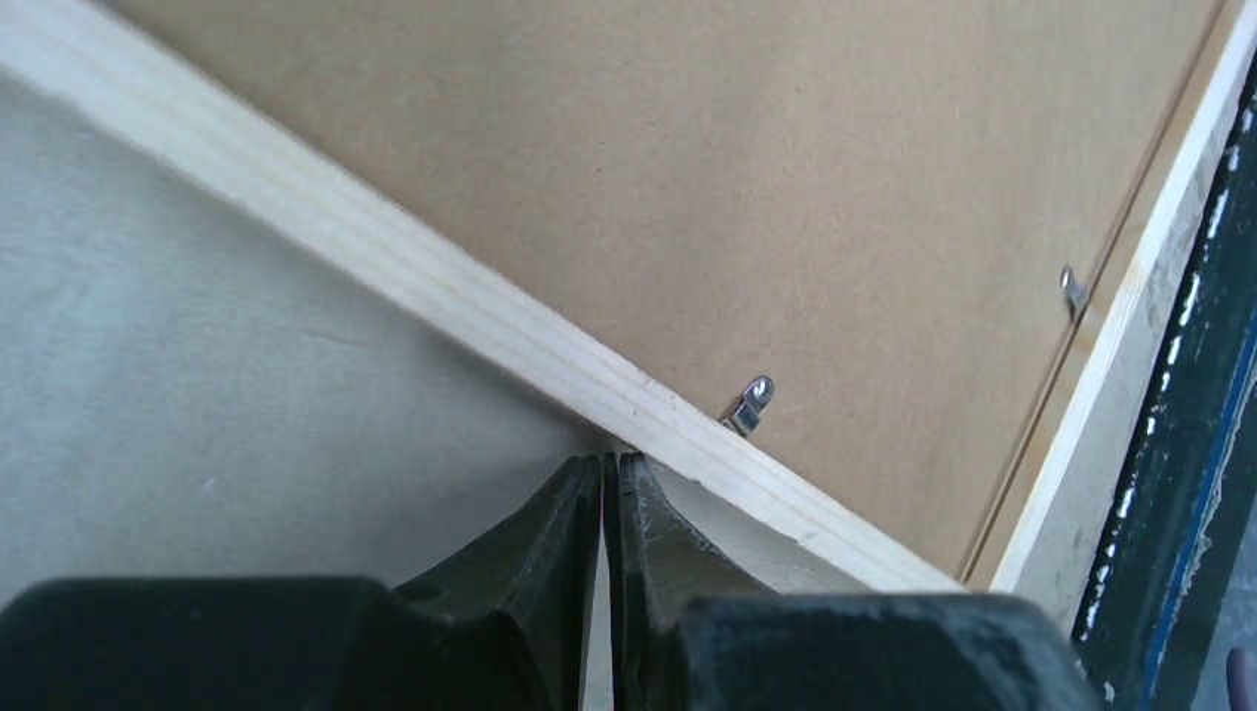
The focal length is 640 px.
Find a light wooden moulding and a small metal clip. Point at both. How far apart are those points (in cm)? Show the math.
Light wooden moulding: at (76, 52), depth ≈ 9.9 cm
Small metal clip: at (740, 418), depth ≈ 16.8 cm
Difference across the image ≈ 13.1 cm
Depth difference = 16.8 − 9.9 = 6.9 cm
Straight-line distance = √(difference across the image² + depth difference²) = √(13.1² + 6.9²) = 14.8 cm
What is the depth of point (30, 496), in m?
0.103
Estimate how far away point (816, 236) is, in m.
0.169
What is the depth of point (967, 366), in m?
0.204
